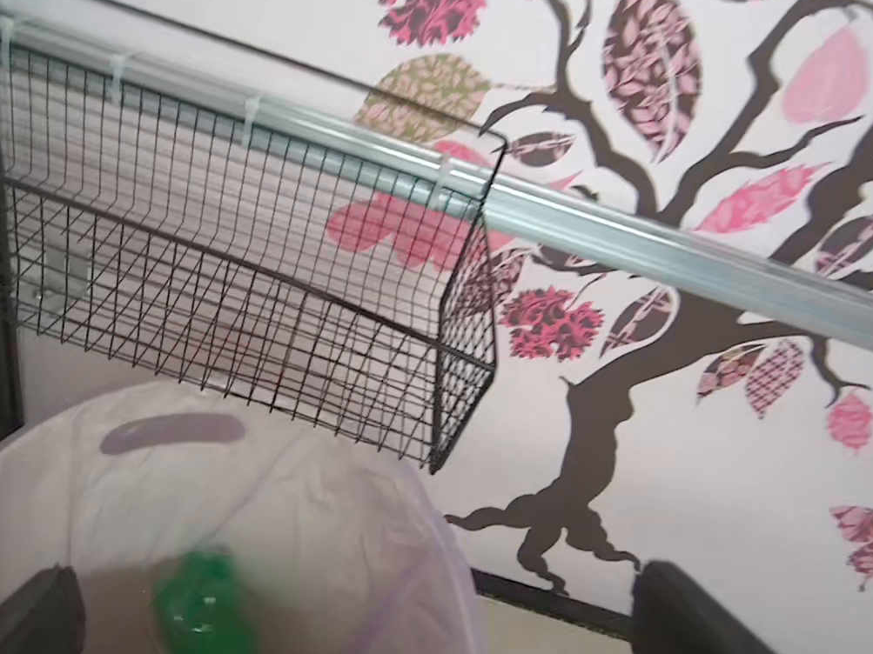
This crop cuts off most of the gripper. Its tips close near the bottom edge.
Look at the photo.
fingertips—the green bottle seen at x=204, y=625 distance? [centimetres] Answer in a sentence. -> Distance from the claw tips to the green bottle seen at x=204, y=625 is estimated at 38.8cm.
